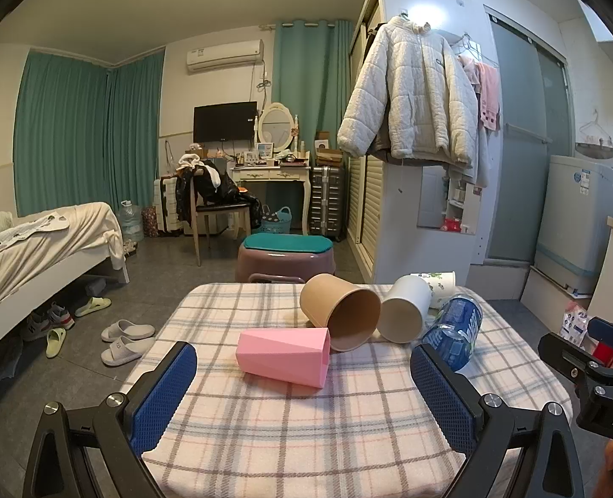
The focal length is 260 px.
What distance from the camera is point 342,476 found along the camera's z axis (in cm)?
15.4

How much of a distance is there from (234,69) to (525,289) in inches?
134.86

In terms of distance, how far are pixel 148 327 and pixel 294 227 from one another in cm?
181.1

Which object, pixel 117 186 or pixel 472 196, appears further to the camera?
pixel 117 186

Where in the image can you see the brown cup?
(341,311)

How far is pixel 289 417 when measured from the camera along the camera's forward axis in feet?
0.715

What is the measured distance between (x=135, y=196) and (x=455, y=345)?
143.75 inches

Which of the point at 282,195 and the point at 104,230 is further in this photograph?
the point at 282,195

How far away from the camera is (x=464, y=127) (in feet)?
2.853

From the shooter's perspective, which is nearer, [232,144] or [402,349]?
[402,349]

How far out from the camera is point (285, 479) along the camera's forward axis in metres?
0.151

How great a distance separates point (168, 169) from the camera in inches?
108.03

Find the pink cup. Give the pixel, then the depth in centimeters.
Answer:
(285, 357), 24.4 centimeters

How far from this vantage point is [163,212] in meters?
2.512

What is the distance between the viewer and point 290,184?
8.281 ft

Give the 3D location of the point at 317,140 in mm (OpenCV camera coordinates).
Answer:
(118, -1131, 2547)

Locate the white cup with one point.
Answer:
[404,314]

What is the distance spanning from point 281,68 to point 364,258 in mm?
2218

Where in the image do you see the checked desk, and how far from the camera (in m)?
[296,438], 0.195 m

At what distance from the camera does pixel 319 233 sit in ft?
8.136

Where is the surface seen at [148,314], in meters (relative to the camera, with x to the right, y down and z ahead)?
(-0.865, 0.341, 1.212)
